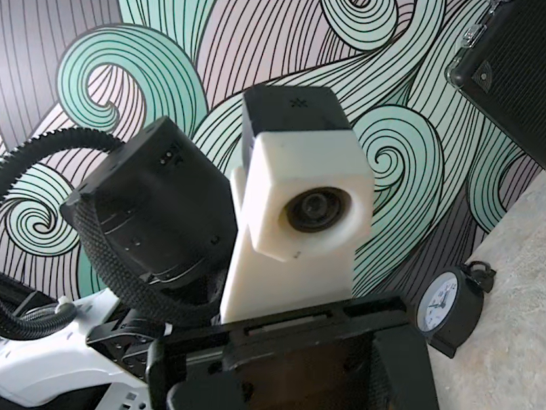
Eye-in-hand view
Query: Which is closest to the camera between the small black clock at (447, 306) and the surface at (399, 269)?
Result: The small black clock at (447, 306) is in front.
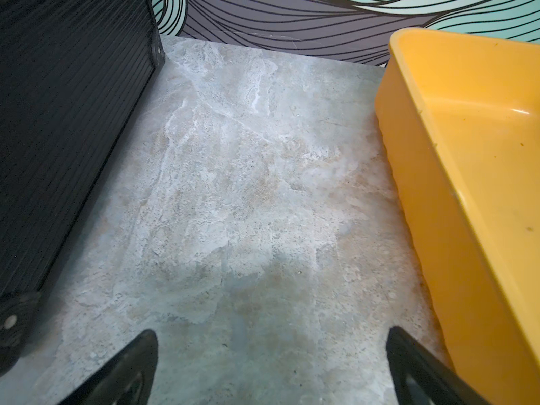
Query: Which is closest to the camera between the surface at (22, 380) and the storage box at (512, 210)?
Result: The surface at (22, 380) is in front.
